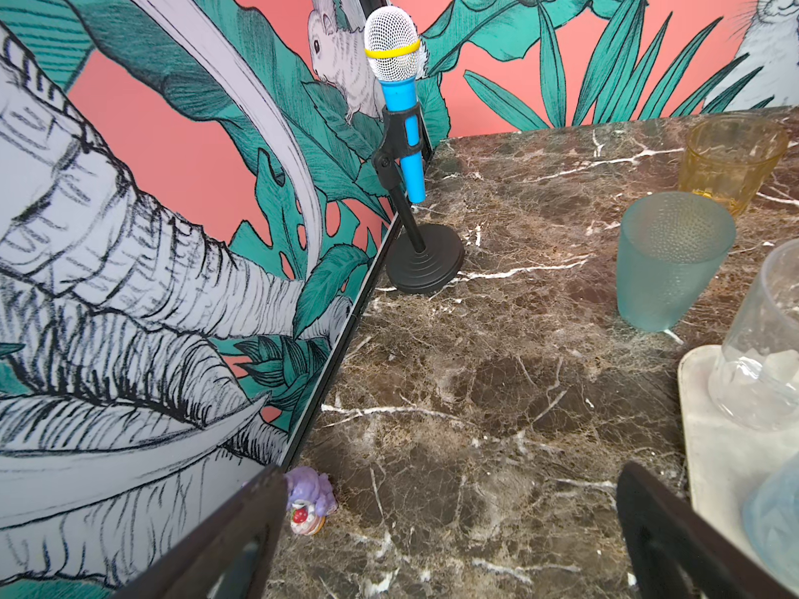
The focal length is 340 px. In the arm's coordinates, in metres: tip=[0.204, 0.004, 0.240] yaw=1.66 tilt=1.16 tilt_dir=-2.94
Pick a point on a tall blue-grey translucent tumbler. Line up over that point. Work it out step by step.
Tall blue-grey translucent tumbler: pixel (679, 231)
Where the gripper would land: (511, 547)
Gap right in the image ~ 0.166 m
Gap up in the image ~ 0.183 m
Image right, in the arm's axes = (cos(yaw), sin(yaw)) = (cos(1.66), sin(1.66)) = (-0.089, 0.996)
Image up, in the arm's axes = (-sin(yaw), cos(yaw)) = (-0.996, -0.089)
Move = gap right * image right + gap up * image up = 0.166 * (-0.089, 0.996) + 0.183 * (-0.996, -0.089) = (-0.197, 0.149) m
Goal = tip + move = (0.204, 0.004) + (-0.197, 0.149) = (0.007, 0.153) m
Length of the move = sqrt((-0.197)**2 + 0.149**2) = 0.247 m
Already lined up (within 0.02 m)? 0.247 >= 0.02, so no
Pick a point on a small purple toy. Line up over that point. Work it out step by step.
Small purple toy: pixel (313, 502)
Where the gripper would land: (511, 547)
Gap right in the image ~ -0.169 m
Gap up in the image ~ 0.032 m
Image right, in the arm's axes = (cos(yaw), sin(yaw)) = (cos(1.66), sin(1.66)) = (-0.089, 0.996)
Image up, in the arm's axes = (-sin(yaw), cos(yaw)) = (-0.996, -0.089)
Move = gap right * image right + gap up * image up = -0.169 * (-0.089, 0.996) + 0.032 * (-0.996, -0.089) = (-0.017, -0.171) m
Goal = tip + move = (0.204, 0.004) + (-0.017, -0.171) = (0.187, -0.167) m
Length of the move = sqrt((-0.017)**2 + (-0.171)**2) = 0.172 m
Already lined up (within 0.02 m)? 0.172 >= 0.02, so no
